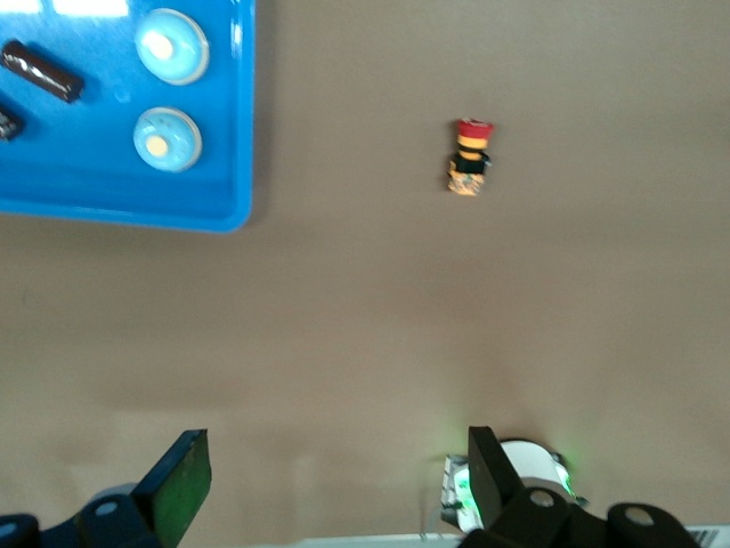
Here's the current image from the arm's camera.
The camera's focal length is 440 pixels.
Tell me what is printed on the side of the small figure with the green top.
Its top is red, not green.
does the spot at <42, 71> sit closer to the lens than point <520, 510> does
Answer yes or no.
no
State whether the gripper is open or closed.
It is open.
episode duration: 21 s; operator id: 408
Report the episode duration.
The episode duration is 21 s.
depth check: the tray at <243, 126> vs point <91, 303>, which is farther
point <91, 303>
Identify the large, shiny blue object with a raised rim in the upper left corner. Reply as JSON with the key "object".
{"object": "tray"}
